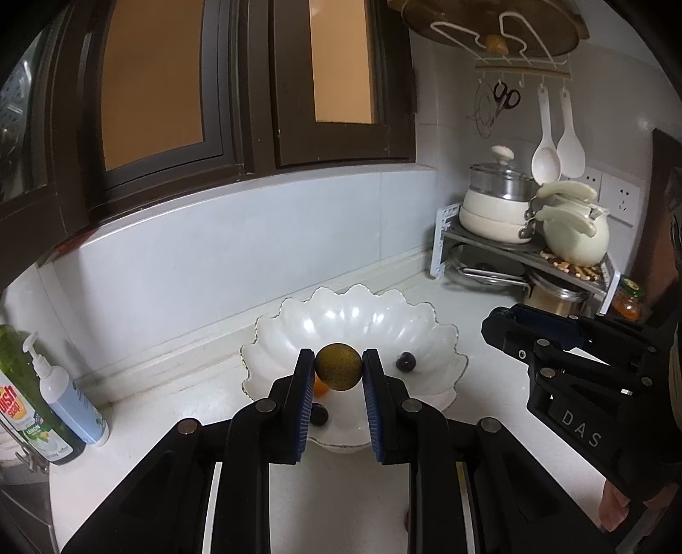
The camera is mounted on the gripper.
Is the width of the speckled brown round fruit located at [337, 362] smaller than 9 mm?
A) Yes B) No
B)
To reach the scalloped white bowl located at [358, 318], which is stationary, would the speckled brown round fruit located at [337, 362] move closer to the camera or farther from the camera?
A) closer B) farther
B)
